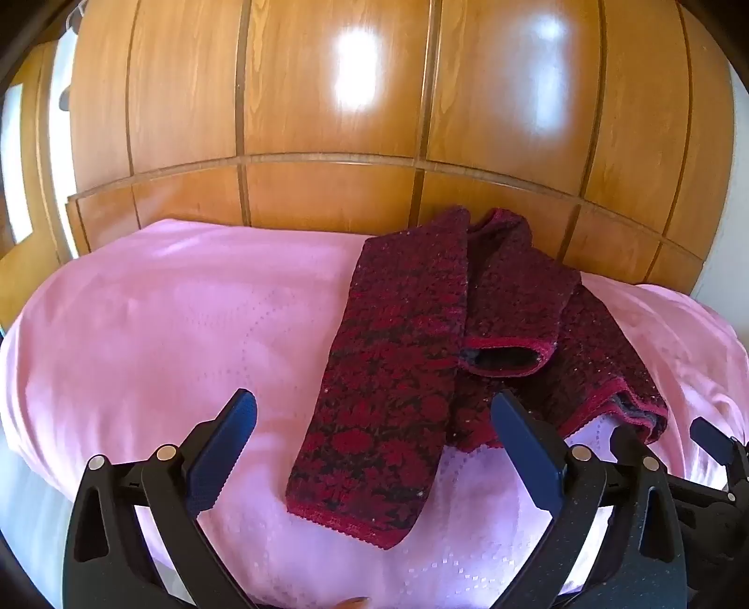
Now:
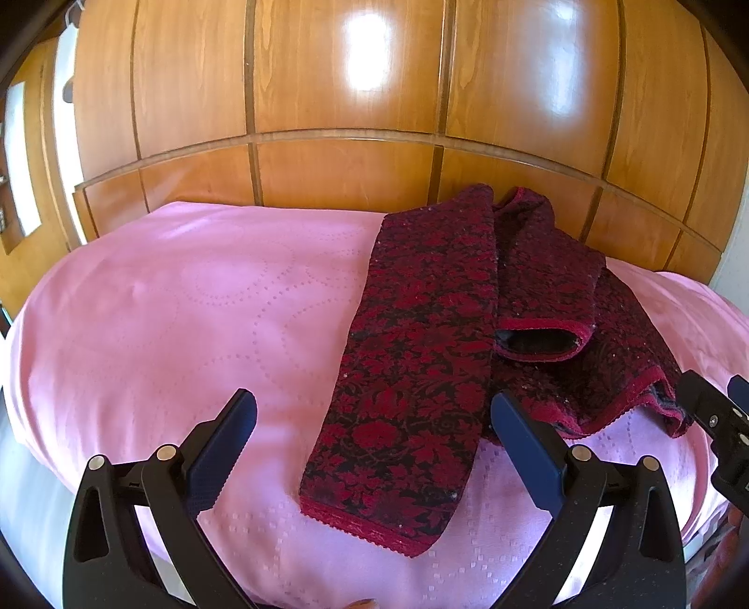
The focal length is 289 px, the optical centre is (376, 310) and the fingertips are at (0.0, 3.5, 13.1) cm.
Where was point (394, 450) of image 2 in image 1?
[367, 455]
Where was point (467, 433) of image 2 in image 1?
[431, 440]
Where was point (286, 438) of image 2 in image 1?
[273, 447]
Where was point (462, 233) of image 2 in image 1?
[436, 257]
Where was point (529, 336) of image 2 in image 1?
[495, 353]
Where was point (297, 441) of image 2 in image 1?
[283, 449]
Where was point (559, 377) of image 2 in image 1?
[523, 390]
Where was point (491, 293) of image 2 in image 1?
[459, 315]
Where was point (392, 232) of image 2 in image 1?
[372, 256]
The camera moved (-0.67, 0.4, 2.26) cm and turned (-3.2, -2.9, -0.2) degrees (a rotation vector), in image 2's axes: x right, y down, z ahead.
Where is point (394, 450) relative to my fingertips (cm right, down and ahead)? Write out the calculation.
In image 1: (367, 455)
Lens distortion: too large to triangulate
Depth ≈ 14.1 cm
Right of the camera ≈ 0.9 cm
Down from the camera ≈ 7.5 cm
From the fingertips = (right, down, depth) - fingertips = (0.9, 7.5, 14.1) - (0.0, 3.5, 13.1) = (0.9, 4.0, 1.0) cm
Between the fingers? no
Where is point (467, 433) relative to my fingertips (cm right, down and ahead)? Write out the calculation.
In image 1: (431, 440)
Lens distortion: too large to triangulate
Depth ≈ 13.8 cm
Right of the camera ≈ 4.9 cm
Down from the camera ≈ 6.5 cm
From the fingertips = (right, down, depth) - fingertips = (4.9, 6.5, 13.8) - (0.0, 3.5, 13.1) = (4.9, 3.0, 0.7) cm
Between the fingers? no
